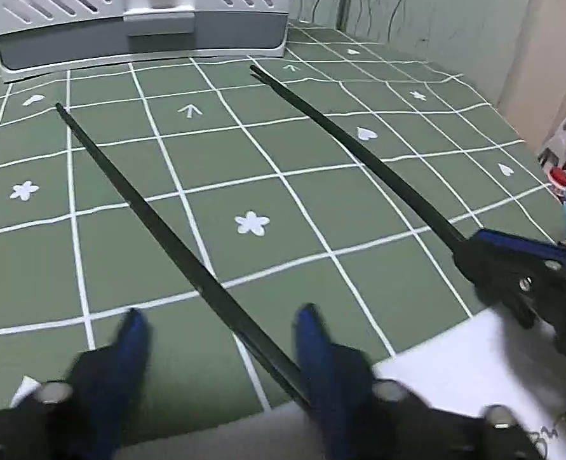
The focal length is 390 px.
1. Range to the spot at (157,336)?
12.1 cm
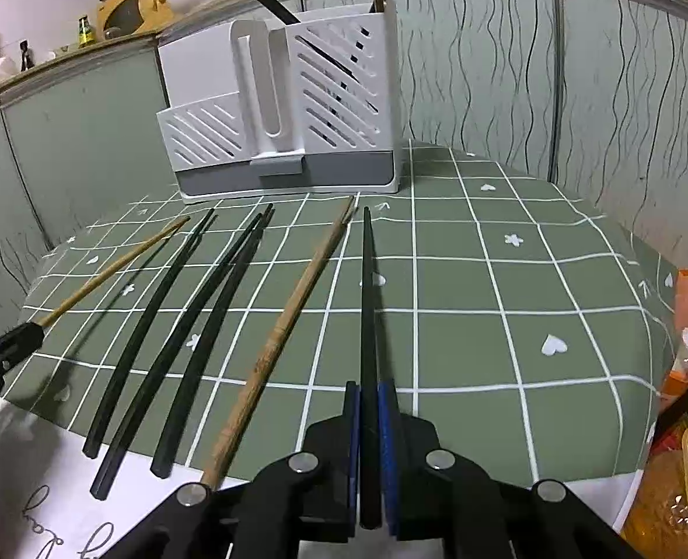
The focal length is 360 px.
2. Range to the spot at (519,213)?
26.7 cm
